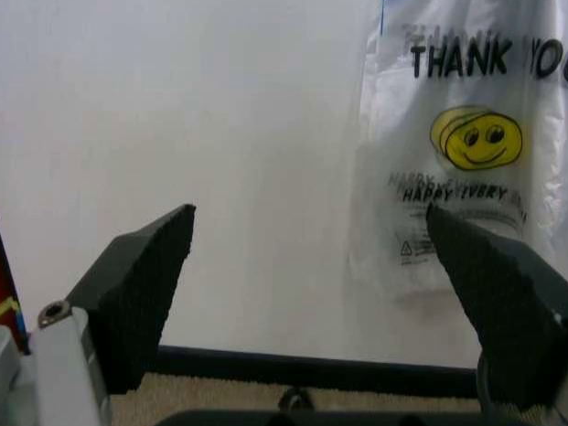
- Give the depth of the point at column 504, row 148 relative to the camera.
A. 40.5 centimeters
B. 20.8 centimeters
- A
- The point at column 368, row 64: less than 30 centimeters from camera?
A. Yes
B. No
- B
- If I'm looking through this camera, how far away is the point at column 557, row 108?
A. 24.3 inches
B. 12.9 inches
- B
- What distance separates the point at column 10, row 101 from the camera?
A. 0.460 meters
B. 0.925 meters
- A
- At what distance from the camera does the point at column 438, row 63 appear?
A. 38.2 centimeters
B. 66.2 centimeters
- A
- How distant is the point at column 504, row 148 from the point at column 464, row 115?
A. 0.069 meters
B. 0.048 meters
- A
